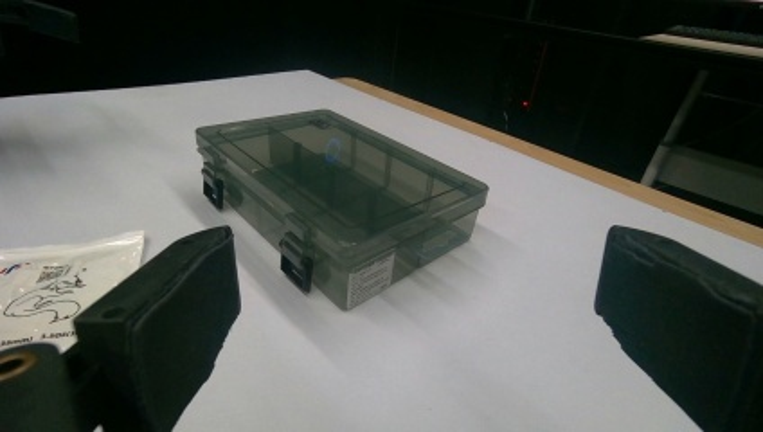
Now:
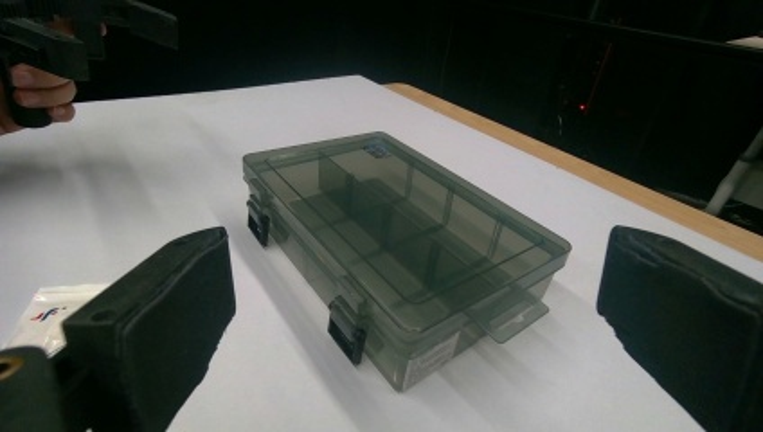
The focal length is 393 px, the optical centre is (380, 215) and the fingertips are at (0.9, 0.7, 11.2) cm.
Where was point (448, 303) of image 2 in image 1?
[381, 227]
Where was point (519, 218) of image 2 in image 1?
[444, 169]
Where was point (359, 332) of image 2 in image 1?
[306, 259]
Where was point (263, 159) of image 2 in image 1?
[216, 131]
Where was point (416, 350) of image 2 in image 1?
[355, 265]
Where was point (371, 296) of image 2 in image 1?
[315, 223]
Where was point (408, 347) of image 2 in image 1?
[347, 262]
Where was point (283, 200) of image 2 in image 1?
[237, 162]
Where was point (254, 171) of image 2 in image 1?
[209, 142]
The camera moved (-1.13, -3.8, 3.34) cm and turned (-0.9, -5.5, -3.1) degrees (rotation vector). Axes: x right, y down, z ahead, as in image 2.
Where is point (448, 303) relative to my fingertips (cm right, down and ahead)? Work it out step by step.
Same point in image 1: (381, 227)
Lens distortion: small
With the camera's turn undone = (381, 227) rotated by (0.9, 5.5, 3.1) degrees = (418, 222)
Disparity in y = 222 - 303 = -81 px
Pixels from centre = 222 - 215 = 7 px
Depth = (focal length * move down - pixels from centre * move ahead) / disparity = (393 * (-3.8) - 7 * 3.34) / (-81) = (-1493.4 - 23.38) / (-81) = -1516.78 / (-81) = 18.7 cm
Right of the camera = (x - centre x) * depth / focal length = (448 - 380) * 18.7 / 393 = 3.2 cm
Down from the camera = (y - centre y) * depth / focal length = (303 - 215) * 18.7 / 393 = 4.2 cm
From the fingertips = (right, down, depth) - fingertips = (3.2, 4.2, 18.7) - (0.9, 0.7, 11.2) = (2.3, 3.5, 7.5) cm
Between the fingers? no
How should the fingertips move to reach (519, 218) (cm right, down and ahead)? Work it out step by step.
Same point in image 1: (444, 169)
Lens distortion: small
With the camera's turn undone = (444, 169) rotated by (0.9, 5.5, 3.1) degrees = (486, 166)
Disparity in y = 166 - 218 = -52 px
Pixels from centre = 166 - 215 = -49 px
Depth = (focal length * move down - pixels from centre * move ahead) / disparity = (393 * (-3.8) - (-49) * 3.34) / (-52) = (-1493.4 - (-163.66)) / (-52) = -1329.74 / (-52) = 25.6 cm
Right of the camera = (x - centre x) * depth / focal length = (519 - 380) * 25.6 / 393 = 9.1 cm
Down from the camera = (y - centre y) * depth / focal length = (218 - 215) * 25.6 / 393 = 0.2 cm
From the fingertips = (right, down, depth) - fingertips = (9.1, 0.2, 25.6) - (0.9, 0.7, 11.2) = (8.2, -0.5, 14.4) cm
Between the fingers? no
